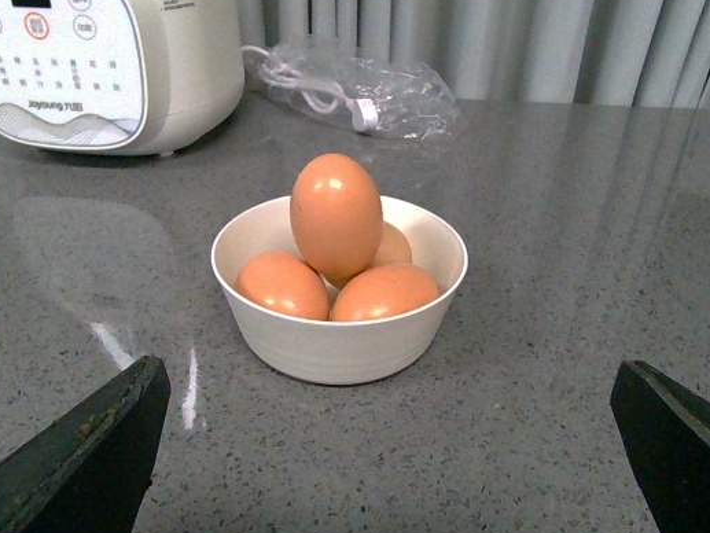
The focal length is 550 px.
Seen from the camera, pixel [247, 234] lies further off than the egg at [337, 213] by about 43 mm.
The distance from the camera to the white bowl at [337, 352] is 220 mm.
Looking through the camera, pixel [530, 360] is about 263 mm away.
Measured in 3D, the distance from the egg at [337, 213] to the white bowl at [337, 352] is 59 mm.
The range from the camera to pixel [613, 239] is 368 mm.
Measured point to point, pixel [530, 360] and pixel [44, 179] are 383 mm apart.
